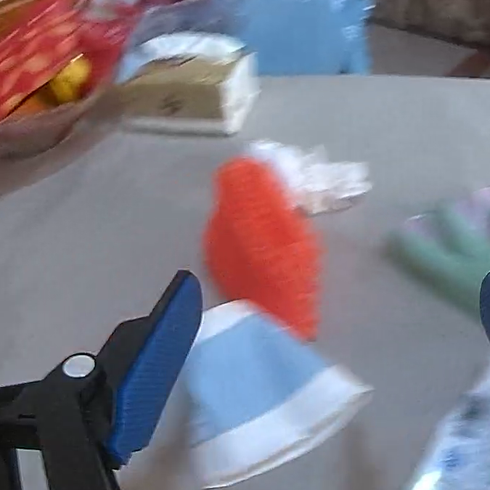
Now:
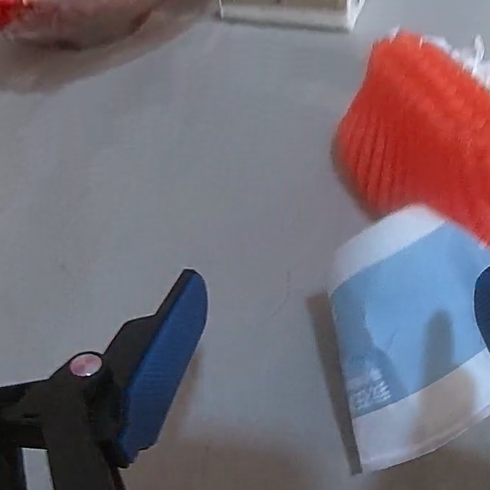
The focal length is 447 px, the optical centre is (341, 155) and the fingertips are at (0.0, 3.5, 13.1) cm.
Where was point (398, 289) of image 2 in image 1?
[216, 361]
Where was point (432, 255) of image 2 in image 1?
[239, 338]
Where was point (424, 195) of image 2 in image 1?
[246, 290]
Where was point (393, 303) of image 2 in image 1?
[213, 370]
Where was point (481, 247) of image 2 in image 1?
[281, 332]
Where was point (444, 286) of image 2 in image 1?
[250, 360]
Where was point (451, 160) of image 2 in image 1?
[253, 267]
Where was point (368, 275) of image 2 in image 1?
[198, 350]
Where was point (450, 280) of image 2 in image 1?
[253, 356]
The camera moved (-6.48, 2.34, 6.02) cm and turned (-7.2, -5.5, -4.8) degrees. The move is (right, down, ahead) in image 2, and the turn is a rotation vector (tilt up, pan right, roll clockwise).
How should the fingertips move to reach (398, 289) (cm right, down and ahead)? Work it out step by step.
In image 1: (216, 361)
Lens distortion: too large to triangulate
Depth by eye ≈ 13.8 cm
Right of the camera ≈ 1.8 cm
Down from the camera ≈ 4.3 cm
Offset = (right, down, depth) - fingertips = (1.8, 4.3, 13.8) - (0.0, 3.5, 13.1) = (1.8, 0.8, 0.7) cm
Between the fingers? yes
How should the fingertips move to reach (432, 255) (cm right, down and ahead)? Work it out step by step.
In image 1: (239, 338)
Lens distortion: too large to triangulate
Depth by eye ≈ 14.5 cm
Right of the camera = (x - centre x) * depth / focal length = (432 - 341) * 14.5 / 447 = 3.0 cm
Down from the camera = (y - centre y) * depth / focal length = (255 - 155) * 14.5 / 447 = 3.2 cm
Offset = (right, down, depth) - fingertips = (3.0, 3.2, 14.5) - (0.0, 3.5, 13.1) = (3.0, -0.3, 1.4) cm
Between the fingers? maybe
